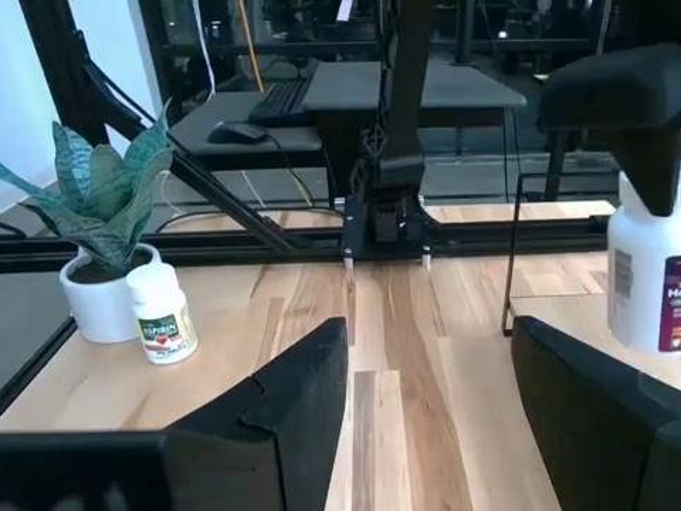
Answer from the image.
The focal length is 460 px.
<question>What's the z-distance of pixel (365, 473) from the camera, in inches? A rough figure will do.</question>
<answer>From where the picture was taken, pixel (365, 473) is about 14 inches away.</answer>
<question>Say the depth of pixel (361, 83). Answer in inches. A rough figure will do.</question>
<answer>Pixel (361, 83) appears at a camera distance of 43 inches.</answer>
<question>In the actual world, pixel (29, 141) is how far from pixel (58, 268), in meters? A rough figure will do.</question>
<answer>A string stretched from pixel (29, 141) to pixel (58, 268) would measure 2.44 meters.</answer>
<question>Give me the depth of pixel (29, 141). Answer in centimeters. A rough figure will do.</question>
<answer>Pixel (29, 141) has a depth from the camera of 265 centimeters.</answer>
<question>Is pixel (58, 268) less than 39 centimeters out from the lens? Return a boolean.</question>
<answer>False</answer>
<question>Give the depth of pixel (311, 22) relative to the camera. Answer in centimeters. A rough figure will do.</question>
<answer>The distance from the camera to pixel (311, 22) is 331 centimeters.</answer>
